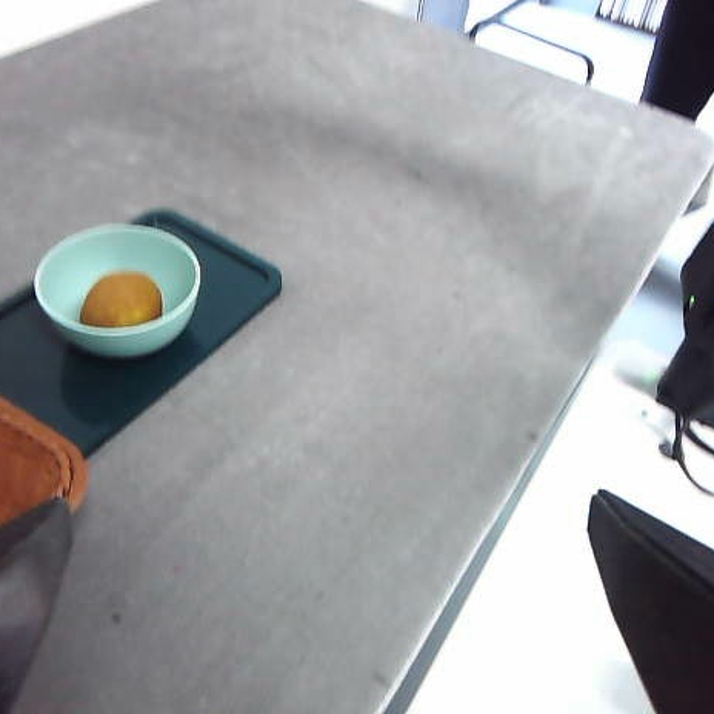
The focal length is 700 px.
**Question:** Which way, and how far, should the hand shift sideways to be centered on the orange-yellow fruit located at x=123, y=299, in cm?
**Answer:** I'd say 16.0cm left.

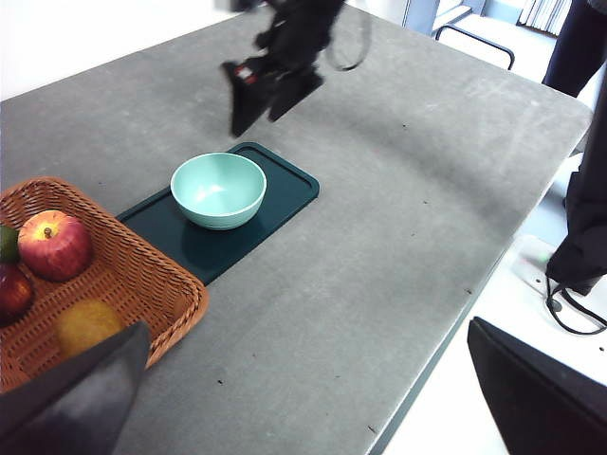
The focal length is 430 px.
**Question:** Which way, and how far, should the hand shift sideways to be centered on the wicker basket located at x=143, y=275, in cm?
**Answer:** I'd say 18.6cm left.

